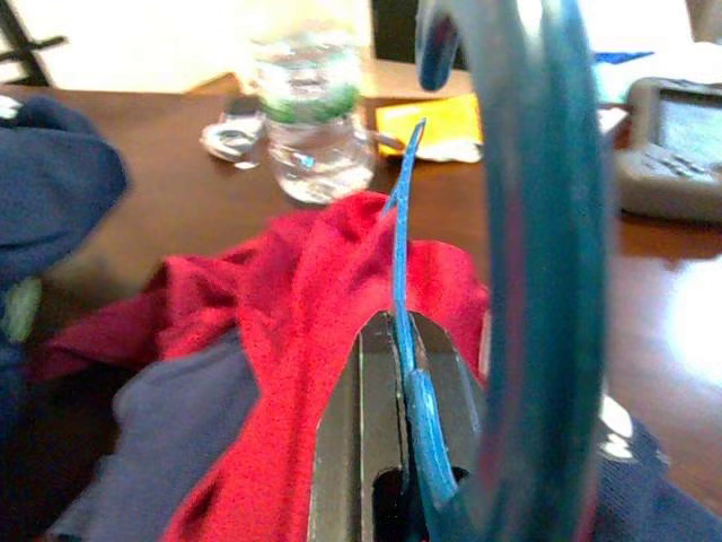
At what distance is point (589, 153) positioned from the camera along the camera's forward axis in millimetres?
41

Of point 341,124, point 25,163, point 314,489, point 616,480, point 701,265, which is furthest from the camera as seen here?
point 341,124

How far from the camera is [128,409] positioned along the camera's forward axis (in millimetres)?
176

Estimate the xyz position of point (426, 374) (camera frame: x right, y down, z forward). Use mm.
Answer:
(11, 17, 74)

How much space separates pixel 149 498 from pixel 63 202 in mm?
143

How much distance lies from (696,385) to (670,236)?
0.12 m

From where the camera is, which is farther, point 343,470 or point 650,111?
point 650,111

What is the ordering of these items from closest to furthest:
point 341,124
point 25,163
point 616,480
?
point 616,480, point 25,163, point 341,124

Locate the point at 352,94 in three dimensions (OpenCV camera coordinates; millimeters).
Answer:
(-5, -124, 333)

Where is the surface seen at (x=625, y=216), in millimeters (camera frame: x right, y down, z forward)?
(186, -35, 321)

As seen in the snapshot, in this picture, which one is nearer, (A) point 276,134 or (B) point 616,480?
(B) point 616,480

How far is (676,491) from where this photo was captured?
142mm

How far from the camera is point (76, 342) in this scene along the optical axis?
0.25 meters

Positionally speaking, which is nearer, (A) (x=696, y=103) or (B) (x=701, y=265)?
(B) (x=701, y=265)

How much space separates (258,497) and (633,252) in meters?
0.27

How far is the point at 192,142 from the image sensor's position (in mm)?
501

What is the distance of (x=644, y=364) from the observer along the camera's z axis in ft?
0.74

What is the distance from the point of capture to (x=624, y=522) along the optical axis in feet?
0.39

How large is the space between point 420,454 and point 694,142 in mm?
368

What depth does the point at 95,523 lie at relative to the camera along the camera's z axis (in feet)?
0.48

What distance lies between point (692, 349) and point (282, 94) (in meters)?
0.29

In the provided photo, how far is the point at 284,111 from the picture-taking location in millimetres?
327

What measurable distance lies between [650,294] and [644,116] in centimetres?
18.3
